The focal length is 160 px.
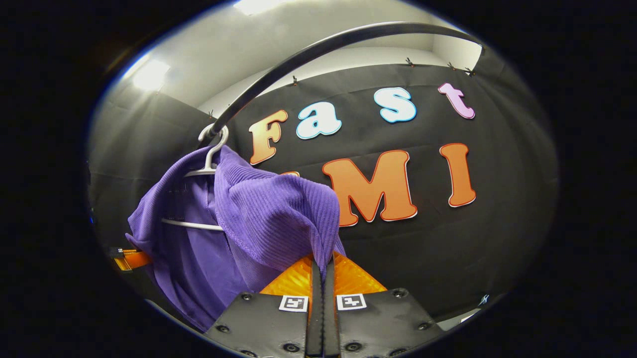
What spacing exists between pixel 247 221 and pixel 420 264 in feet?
2.375

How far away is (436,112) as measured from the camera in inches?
22.07

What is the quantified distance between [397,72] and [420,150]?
25.56 inches

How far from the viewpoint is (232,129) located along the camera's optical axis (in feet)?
3.025

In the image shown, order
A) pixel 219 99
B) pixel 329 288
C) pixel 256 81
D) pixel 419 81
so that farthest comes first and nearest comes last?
pixel 219 99 > pixel 419 81 > pixel 256 81 > pixel 329 288

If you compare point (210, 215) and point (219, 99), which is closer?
point (210, 215)

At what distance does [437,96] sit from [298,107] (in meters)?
0.821

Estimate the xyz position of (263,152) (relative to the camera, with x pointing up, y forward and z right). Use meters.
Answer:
(0.187, 0.814, -0.303)

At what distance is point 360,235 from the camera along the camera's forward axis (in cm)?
60.5

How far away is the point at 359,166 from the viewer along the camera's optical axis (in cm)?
64.4

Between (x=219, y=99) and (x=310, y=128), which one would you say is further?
(x=219, y=99)

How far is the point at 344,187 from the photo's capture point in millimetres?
646

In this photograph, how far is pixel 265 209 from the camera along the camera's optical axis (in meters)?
0.121

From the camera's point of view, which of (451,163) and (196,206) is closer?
(196,206)

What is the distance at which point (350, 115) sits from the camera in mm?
723

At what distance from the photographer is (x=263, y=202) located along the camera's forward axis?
12.6cm

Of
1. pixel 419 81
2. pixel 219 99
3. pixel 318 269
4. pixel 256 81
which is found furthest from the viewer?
pixel 219 99

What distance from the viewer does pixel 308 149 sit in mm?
742

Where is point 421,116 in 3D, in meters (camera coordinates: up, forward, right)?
(0.369, 0.589, 0.495)

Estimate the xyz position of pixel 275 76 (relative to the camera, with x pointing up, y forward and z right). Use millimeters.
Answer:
(134, 133, -48)

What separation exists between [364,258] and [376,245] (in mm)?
86

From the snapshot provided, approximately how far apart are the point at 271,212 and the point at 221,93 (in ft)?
8.034

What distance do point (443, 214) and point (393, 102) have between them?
25.61 inches
